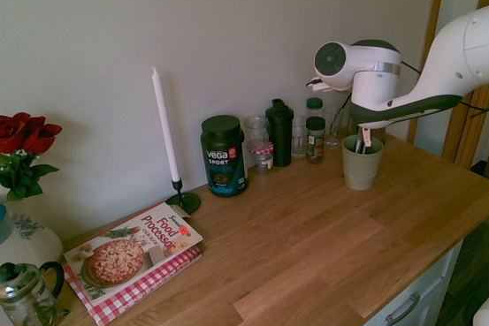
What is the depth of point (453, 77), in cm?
52.7
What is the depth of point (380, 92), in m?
0.70
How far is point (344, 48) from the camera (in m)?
0.70
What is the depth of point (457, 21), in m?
0.51
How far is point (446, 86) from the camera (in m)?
0.54
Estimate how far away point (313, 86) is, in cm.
90.7
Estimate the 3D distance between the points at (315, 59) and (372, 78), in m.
0.12
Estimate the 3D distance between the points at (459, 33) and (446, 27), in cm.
3.6
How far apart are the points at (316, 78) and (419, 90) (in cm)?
35.7
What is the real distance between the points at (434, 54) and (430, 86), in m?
0.05
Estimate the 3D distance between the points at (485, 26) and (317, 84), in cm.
46.8
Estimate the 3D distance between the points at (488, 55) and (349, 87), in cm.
36.5
